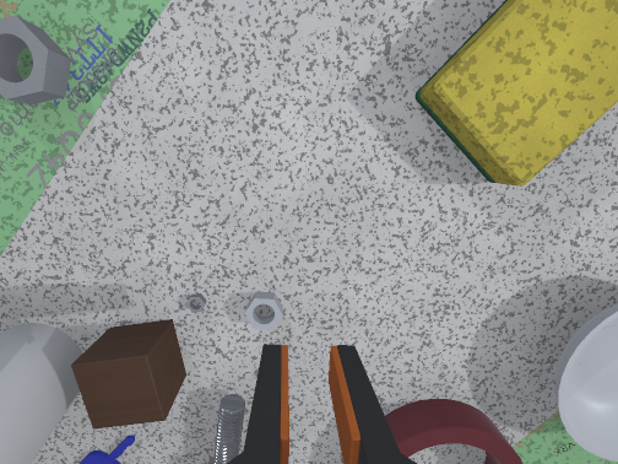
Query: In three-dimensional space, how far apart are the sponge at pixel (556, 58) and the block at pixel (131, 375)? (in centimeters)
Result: Roughly 24.5 cm
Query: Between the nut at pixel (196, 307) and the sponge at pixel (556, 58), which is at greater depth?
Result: The nut
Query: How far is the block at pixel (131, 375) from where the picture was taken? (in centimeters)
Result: Roughly 15.9 cm
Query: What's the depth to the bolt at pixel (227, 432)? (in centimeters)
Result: Roughly 19.4 cm
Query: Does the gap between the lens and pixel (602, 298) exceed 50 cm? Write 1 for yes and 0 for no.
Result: 0
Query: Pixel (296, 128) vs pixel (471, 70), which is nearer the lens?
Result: Pixel (471, 70)
